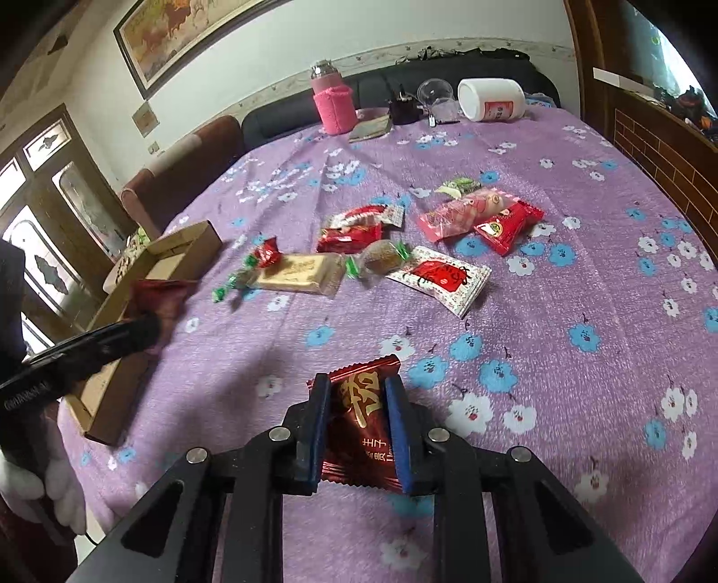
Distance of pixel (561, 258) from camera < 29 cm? Yes.
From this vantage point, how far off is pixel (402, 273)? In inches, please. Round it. 8 in or so.
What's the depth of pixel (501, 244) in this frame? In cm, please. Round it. 19 cm or so.
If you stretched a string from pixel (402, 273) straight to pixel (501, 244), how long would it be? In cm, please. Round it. 8 cm
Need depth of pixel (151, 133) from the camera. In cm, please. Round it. About 163 cm.
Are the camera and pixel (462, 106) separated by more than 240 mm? Yes.
